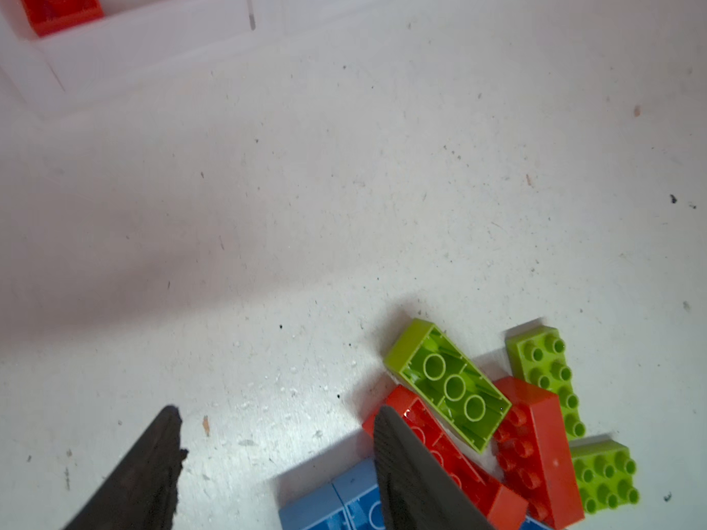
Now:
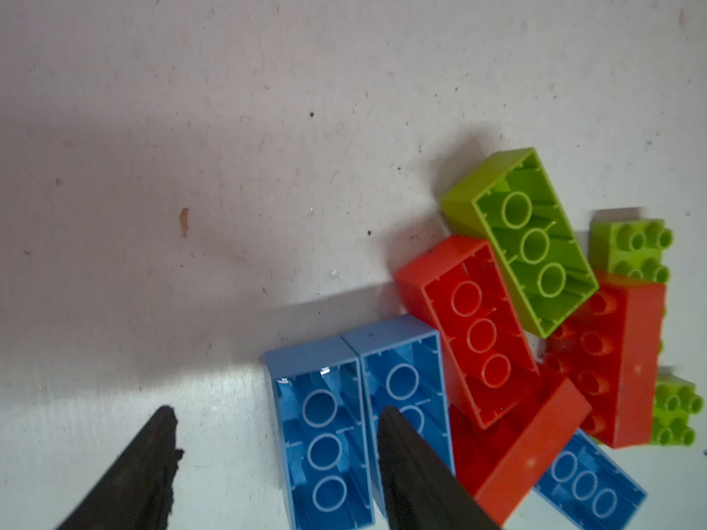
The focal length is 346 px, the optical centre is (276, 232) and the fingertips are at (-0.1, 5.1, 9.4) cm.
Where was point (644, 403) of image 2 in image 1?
[569, 487]
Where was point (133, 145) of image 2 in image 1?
[165, 383]
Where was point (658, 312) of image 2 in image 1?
[558, 416]
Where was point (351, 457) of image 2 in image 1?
out of view
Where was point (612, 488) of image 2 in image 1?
out of view
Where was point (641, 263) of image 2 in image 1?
[549, 366]
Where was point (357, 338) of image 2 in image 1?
[343, 485]
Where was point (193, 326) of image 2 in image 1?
[223, 501]
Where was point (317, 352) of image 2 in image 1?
[315, 505]
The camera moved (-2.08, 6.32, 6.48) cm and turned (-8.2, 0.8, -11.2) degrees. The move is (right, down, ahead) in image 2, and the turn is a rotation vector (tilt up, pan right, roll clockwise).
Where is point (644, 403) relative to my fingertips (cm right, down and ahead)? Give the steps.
In image 1: (569, 487)
Lens distortion: small
Without the rotation = (569, 487) rotated by (8.2, -0.8, 11.2) degrees = (489, 460)
Shift in x = 489 - 644 = -155 px
Pixels from centre = 489 - 276 = 213 px
Depth = (focal length × move right - pixels from centre × move ahead) / shift = (346 × (-2.08) - 213 × 6.48) / (-155) = (-719.68 - 1380.24) / (-155) = -2099.92 / (-155) = 13.5 cm
Right of the camera ≈ 14.4 cm
Down from the camera ≈ 6.3 cm
From the fingertips = (right, down, depth) - fingertips = (14.4, 6.3, 13.5) - (-0.1, 5.1, 9.4) = (14.5, 1.2, 4.1) cm
Would closing now pinch that exact spot? no
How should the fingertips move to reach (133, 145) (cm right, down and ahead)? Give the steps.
In image 1: (165, 383)
Lens distortion: small, but non-square pixels can throw off triangulation
Depth by eye ≈ 12.2 cm
Right of the camera ≈ -5.1 cm
Down from the camera ≈ -2.9 cm
From the fingertips = (right, down, depth) - fingertips = (-5.1, -2.9, 12.2) - (-0.1, 5.1, 9.4) = (-5.0, -8.0, 2.8) cm
Would closing now pinch that exact spot? no
